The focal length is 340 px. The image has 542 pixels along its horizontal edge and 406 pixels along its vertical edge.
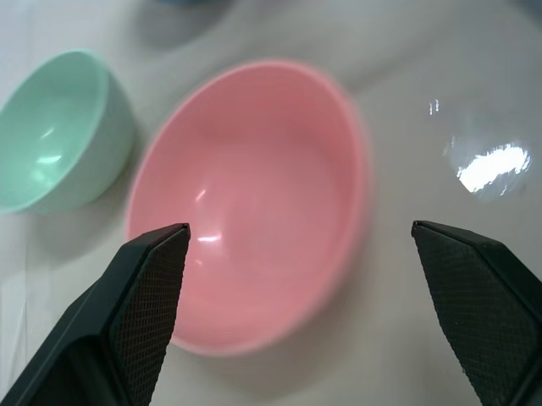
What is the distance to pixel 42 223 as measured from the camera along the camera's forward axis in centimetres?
30.3

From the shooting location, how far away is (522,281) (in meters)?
0.064

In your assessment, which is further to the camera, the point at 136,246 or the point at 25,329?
the point at 25,329

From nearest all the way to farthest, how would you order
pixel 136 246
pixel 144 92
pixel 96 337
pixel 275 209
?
pixel 96 337 → pixel 136 246 → pixel 275 209 → pixel 144 92

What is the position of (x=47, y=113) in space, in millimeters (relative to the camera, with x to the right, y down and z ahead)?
(-212, -86, 312)

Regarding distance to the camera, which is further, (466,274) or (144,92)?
(144,92)

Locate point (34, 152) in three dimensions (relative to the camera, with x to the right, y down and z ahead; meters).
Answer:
(-0.217, -0.048, 0.301)

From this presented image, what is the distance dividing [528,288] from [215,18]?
0.310 m

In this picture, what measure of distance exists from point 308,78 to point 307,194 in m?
0.064

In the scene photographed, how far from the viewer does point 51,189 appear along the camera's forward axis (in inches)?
9.26

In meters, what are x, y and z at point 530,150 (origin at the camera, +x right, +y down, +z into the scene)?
(0.127, -0.026, 0.161)

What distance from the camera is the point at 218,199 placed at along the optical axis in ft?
0.729

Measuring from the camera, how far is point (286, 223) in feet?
0.647

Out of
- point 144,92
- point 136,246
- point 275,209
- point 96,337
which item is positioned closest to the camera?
point 96,337

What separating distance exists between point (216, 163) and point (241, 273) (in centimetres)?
7.6

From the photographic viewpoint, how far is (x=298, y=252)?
0.187 metres

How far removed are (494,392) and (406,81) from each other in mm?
172

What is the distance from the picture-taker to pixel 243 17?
0.912ft

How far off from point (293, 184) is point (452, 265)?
0.128 metres

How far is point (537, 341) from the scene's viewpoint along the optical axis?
0.057 meters

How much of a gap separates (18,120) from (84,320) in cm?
33.4

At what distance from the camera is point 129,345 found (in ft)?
0.205

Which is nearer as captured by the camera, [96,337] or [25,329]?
[96,337]
